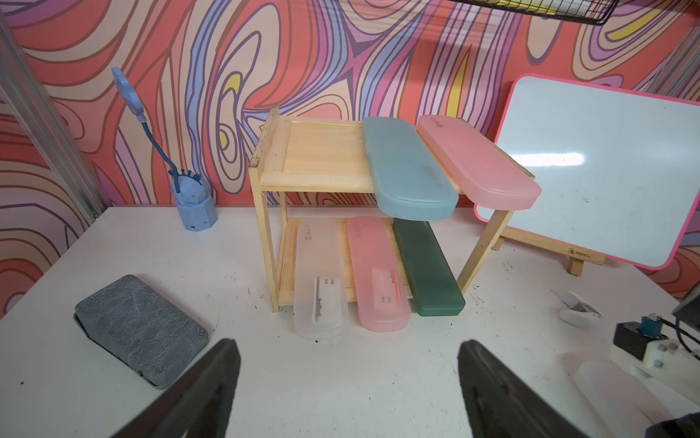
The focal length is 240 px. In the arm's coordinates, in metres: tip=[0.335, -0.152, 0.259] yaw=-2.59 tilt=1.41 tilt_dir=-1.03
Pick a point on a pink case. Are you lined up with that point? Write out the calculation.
Pink case: pixel (382, 302)
Where the gripper would land if it went straight down: below the image
Gap right in the image ≈ 0.069 m
Gap up in the image ≈ 0.173 m
Image right, in the arm's axes = (cos(yaw), sin(yaw)) = (cos(-2.59), sin(-2.59)) = (-0.852, -0.524)
Image up, in the arm's axes = (-sin(yaw), cos(yaw)) = (0.524, -0.852)
Move = gap right × image right + gap up × image up = 0.069 × (-0.852, -0.524) + 0.173 × (0.524, -0.852) = (0.032, -0.184) m
Target = tip + move = (0.335, -0.152) + (0.032, -0.184) = (0.367, -0.336) m
Length of the move = √(0.032² + (-0.184)²) = 0.187 m
Lined up (within 0.02 m)? 0.187 ≥ 0.02, so no
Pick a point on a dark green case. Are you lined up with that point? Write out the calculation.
Dark green case: pixel (438, 300)
Where the gripper would land if it went straight down: below the image
Gap right in the image ≈ 0.152 m
Gap up in the image ≈ 0.178 m
Image right, in the arm's axes = (cos(yaw), sin(yaw)) = (cos(-2.59), sin(-2.59)) = (-0.852, -0.524)
Image up, in the arm's axes = (-sin(yaw), cos(yaw)) = (0.524, -0.852)
Move = gap right × image right + gap up × image up = 0.152 × (-0.852, -0.524) + 0.178 × (0.524, -0.852) = (-0.036, -0.231) m
Target = tip + move = (0.335, -0.152) + (-0.036, -0.231) = (0.299, -0.383) m
Length of the move = √((-0.036)² + (-0.231)²) = 0.234 m
Lined up (within 0.02 m)? 0.234 ≥ 0.02, so no
